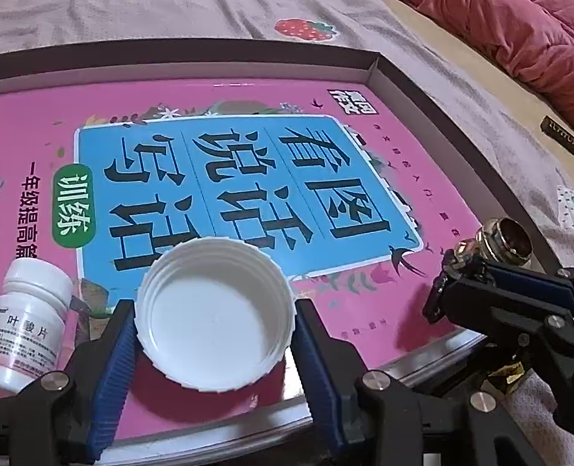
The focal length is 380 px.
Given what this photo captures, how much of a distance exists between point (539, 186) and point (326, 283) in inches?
10.51

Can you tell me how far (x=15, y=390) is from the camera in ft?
0.25

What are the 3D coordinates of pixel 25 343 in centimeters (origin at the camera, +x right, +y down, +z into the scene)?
(-7.2, 3.3, 8.4)

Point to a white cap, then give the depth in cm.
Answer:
(217, 322), 11.6 cm

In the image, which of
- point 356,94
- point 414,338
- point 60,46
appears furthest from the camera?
point 356,94

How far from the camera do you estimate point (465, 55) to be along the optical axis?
55.1 centimetres

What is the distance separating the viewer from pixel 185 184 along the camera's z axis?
17.2 centimetres

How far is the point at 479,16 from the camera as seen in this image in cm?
57.7

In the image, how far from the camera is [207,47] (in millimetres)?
224

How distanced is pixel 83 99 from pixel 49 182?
72 millimetres

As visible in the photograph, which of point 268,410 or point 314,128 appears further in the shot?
point 314,128

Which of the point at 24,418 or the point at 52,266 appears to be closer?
the point at 24,418

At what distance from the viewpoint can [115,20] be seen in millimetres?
274

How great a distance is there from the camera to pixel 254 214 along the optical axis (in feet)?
0.57

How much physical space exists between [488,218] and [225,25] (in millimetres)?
280

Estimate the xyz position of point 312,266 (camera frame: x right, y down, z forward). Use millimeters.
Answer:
(12, 15, 164)

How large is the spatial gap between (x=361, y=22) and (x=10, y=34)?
0.42m

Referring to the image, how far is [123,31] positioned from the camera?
0.27m
